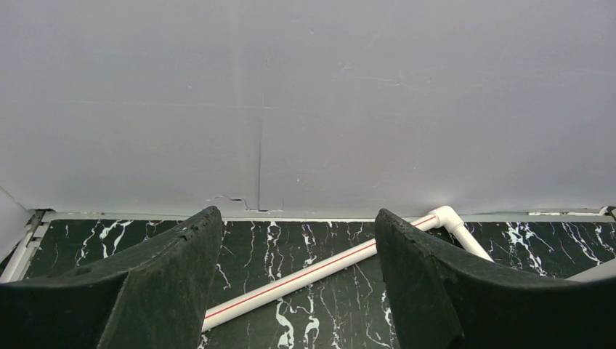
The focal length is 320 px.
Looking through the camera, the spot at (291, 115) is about 42.1 cm away.
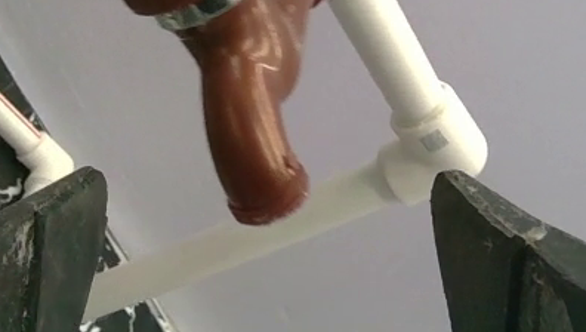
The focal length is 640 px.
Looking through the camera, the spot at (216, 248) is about 35.3 cm away.
